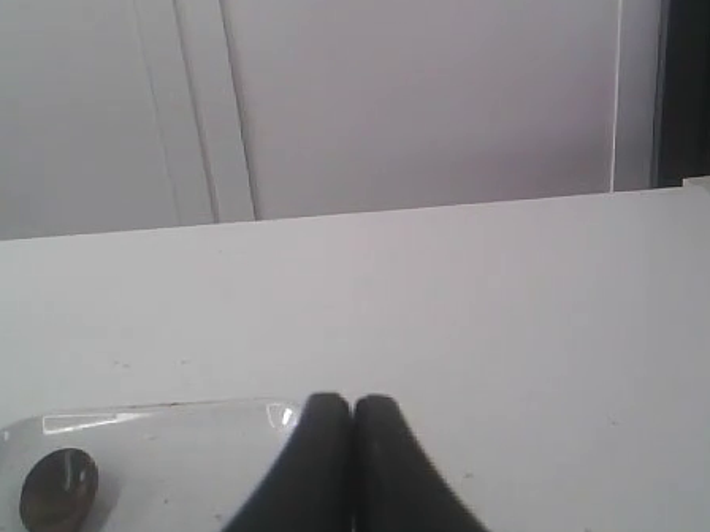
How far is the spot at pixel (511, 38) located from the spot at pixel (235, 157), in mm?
418 mm
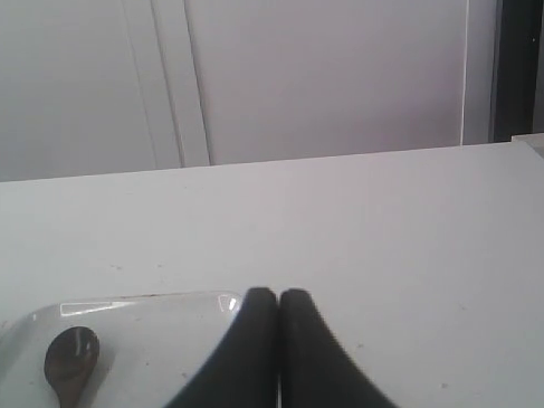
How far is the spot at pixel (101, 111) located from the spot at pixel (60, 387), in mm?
746 mm
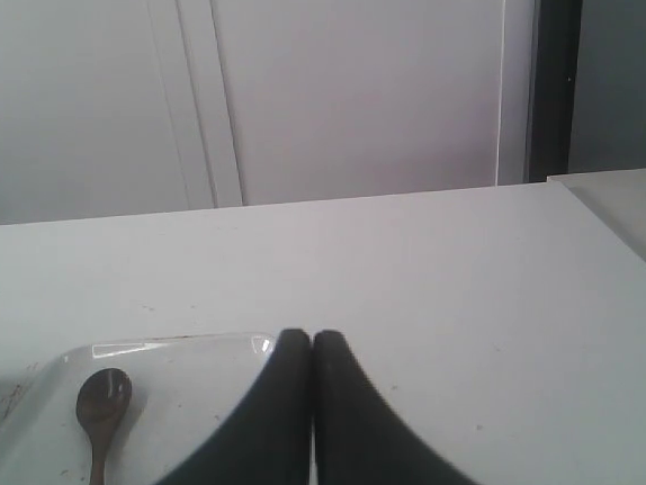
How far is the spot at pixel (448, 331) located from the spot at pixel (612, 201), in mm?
352 mm
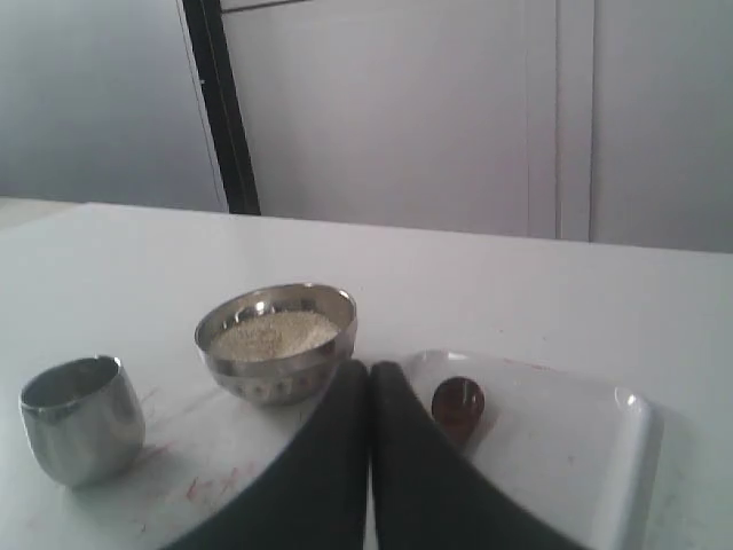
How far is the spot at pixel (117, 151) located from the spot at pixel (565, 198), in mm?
1309 mm
